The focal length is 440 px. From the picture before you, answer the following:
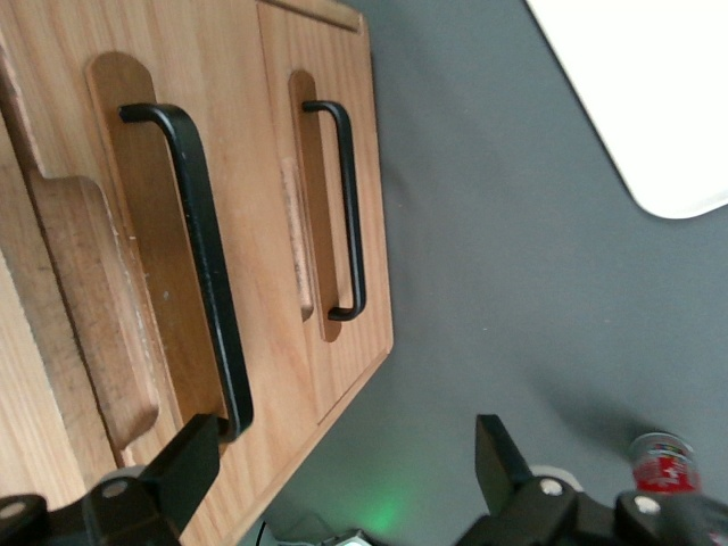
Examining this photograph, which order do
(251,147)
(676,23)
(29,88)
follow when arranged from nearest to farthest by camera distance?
(29,88) < (251,147) < (676,23)

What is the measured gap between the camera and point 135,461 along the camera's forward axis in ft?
0.668

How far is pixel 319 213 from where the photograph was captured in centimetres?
33.8

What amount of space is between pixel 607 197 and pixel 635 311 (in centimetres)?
10.7

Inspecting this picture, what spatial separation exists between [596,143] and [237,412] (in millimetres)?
340

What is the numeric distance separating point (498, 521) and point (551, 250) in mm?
361

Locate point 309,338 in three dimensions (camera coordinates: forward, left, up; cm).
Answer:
(34.3, 4.6, -5.1)

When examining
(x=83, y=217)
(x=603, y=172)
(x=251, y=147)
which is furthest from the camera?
(x=603, y=172)

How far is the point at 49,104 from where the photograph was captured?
0.161 m

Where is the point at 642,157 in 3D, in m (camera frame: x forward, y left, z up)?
(0.345, -0.217, 0.092)

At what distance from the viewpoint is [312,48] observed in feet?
1.059

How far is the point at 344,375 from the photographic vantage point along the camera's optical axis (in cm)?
40.0

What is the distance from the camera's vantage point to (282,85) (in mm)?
293

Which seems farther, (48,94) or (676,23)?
(676,23)

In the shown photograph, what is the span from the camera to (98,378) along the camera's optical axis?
7.53 inches

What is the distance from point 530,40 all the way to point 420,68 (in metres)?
0.097

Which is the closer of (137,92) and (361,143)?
(137,92)

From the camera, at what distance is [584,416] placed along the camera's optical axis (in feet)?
1.456

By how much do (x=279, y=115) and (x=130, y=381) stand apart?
18.6 centimetres

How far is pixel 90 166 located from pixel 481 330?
0.381m

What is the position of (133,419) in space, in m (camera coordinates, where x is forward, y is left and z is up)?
(0.208, 0.113, -0.070)

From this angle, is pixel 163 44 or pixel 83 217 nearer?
pixel 83 217

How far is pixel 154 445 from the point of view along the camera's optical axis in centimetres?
21.2
